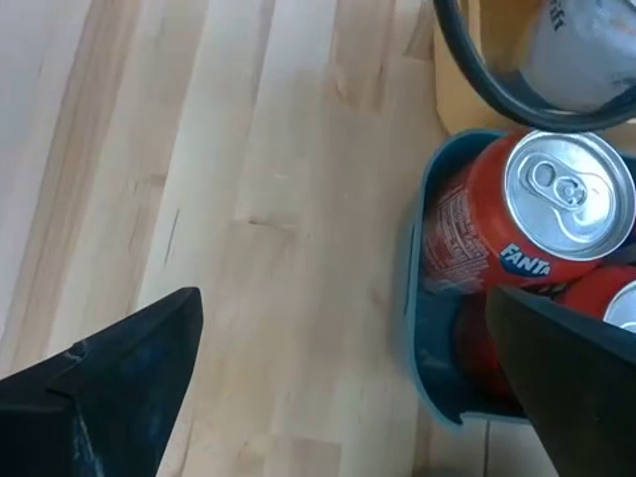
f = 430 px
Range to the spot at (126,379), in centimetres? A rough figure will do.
It's about 7 cm away.
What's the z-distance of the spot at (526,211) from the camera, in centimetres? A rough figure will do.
Depth: 16 cm.
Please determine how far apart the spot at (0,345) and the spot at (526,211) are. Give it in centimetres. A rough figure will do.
Roughly 28 cm.
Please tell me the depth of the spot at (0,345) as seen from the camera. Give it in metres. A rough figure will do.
0.24 m.
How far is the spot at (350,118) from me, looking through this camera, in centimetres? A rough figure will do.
Depth: 29 cm.
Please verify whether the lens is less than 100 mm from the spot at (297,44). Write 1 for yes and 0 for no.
0
